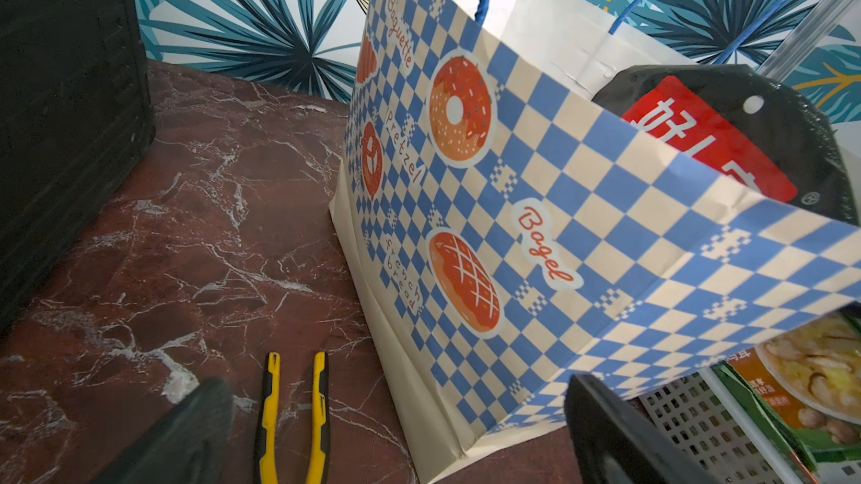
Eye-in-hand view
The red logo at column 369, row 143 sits 19 centimeters from the gripper's fingertips.
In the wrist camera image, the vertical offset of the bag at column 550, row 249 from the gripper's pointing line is 1 centimeter up.
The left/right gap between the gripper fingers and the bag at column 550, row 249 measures 6 centimeters to the right.
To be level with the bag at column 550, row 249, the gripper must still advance 5 centimeters.
